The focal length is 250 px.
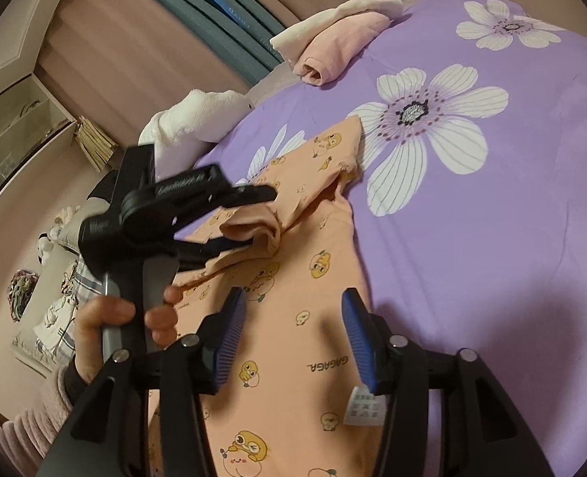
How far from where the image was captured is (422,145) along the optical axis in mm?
191

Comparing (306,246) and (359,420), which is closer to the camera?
(359,420)

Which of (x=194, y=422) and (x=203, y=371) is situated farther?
(x=203, y=371)

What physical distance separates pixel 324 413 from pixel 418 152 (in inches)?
8.55

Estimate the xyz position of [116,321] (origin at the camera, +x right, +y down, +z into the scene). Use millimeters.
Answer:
(-119, 56, 126)

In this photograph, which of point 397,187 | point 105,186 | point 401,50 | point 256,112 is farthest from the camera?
point 105,186

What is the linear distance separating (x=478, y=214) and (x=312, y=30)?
0.462 m

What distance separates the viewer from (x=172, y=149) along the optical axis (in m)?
0.567

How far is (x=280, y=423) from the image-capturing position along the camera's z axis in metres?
0.130

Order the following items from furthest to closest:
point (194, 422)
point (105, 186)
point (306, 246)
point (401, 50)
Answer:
point (105, 186) > point (401, 50) > point (306, 246) > point (194, 422)

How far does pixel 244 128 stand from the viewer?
1.769 ft

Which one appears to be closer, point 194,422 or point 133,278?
point 194,422

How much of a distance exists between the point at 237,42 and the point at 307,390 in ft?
4.582

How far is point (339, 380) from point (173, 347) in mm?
96

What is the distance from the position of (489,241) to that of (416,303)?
5.8cm

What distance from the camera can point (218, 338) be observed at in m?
0.081

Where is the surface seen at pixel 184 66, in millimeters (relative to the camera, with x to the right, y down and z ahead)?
(-620, -962, 1027)

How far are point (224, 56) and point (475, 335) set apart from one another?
1446 mm

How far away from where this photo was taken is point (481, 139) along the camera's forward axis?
0.478 ft

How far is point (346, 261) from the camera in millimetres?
170

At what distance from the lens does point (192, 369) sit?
6.9 cm

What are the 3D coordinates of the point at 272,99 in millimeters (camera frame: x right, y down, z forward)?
(-49, -329, 511)

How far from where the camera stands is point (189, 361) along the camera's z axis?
0.069 metres
